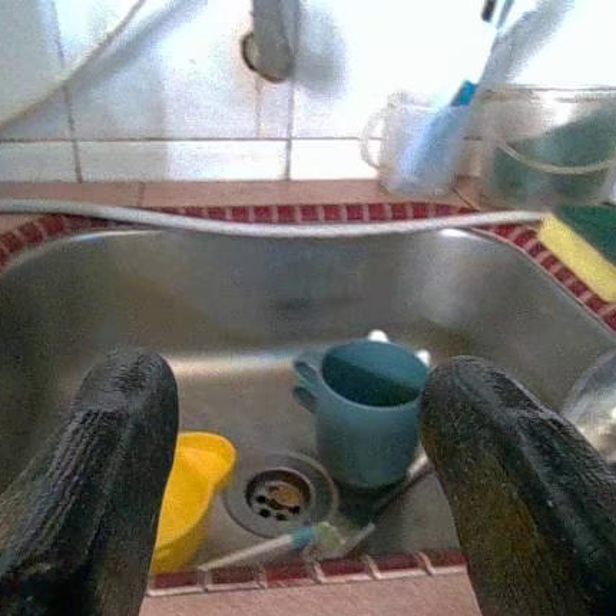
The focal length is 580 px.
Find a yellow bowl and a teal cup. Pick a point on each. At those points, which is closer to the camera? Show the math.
Yellow bowl: pixel (204, 454), depth ≈ 38.8 cm
Teal cup: pixel (360, 387), depth ≈ 44.3 cm
Comparison: 38.8 < 44.3
Closer to the camera: yellow bowl
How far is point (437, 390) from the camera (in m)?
0.102
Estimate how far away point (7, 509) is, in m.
0.063
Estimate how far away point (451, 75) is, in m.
0.450
